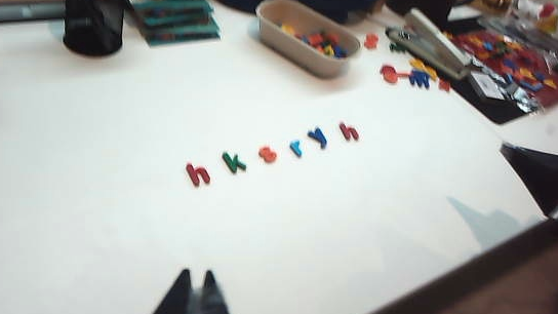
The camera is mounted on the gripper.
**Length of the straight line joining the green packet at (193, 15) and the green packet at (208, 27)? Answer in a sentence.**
The green packet at (193, 15) and the green packet at (208, 27) are 1.2 inches apart.

